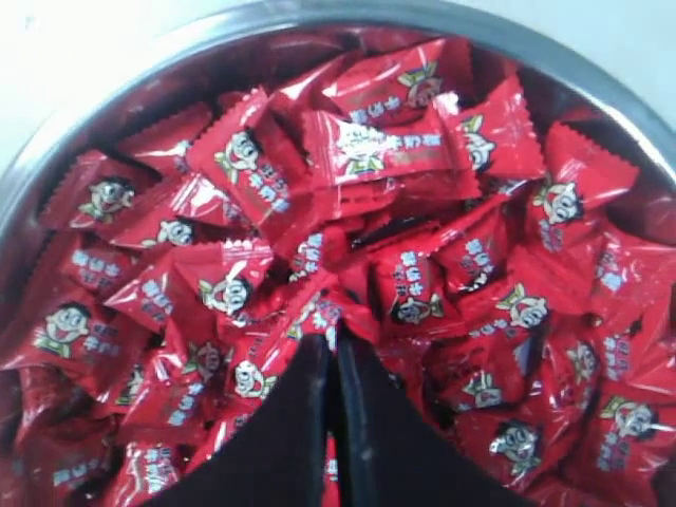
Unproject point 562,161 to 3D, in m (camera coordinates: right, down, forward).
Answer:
(0.062, -0.019, 0.144)

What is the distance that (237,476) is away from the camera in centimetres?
6.5

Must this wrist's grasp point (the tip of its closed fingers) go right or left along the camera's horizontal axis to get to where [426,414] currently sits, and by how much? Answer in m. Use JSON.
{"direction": "right", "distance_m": 0.030}

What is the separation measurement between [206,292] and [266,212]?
0.112ft

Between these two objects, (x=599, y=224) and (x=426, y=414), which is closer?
(x=599, y=224)

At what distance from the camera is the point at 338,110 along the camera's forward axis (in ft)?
0.485

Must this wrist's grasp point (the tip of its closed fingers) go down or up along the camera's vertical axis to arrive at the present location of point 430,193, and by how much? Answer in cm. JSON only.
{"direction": "up", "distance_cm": 4.3}

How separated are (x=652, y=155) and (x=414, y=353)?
0.089 m

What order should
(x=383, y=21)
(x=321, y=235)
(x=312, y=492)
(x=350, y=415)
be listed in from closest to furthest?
1. (x=312, y=492)
2. (x=350, y=415)
3. (x=383, y=21)
4. (x=321, y=235)

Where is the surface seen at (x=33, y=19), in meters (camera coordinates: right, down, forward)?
(-0.103, -0.072, 0.178)

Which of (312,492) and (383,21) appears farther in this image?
(383,21)

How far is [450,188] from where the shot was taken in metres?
0.147

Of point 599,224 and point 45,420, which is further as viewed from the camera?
point 45,420

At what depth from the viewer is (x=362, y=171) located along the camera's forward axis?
14.1 cm

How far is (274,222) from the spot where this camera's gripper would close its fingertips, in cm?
5.0

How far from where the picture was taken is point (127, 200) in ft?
0.527

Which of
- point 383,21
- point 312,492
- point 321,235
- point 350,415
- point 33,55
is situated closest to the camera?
point 312,492

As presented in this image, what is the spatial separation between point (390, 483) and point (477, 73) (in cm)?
11.2

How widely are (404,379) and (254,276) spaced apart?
5.9 centimetres

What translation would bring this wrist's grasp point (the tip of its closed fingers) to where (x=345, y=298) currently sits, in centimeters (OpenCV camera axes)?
(0.4, -1.2, 3.8)

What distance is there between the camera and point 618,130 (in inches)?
5.36

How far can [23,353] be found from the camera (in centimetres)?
15.3

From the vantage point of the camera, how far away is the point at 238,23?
13.8 centimetres

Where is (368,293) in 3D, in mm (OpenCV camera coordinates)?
(10, 19, 164)

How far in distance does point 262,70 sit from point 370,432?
113 millimetres

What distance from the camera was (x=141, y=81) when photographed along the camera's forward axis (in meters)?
0.143

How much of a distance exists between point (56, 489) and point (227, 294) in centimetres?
8.2
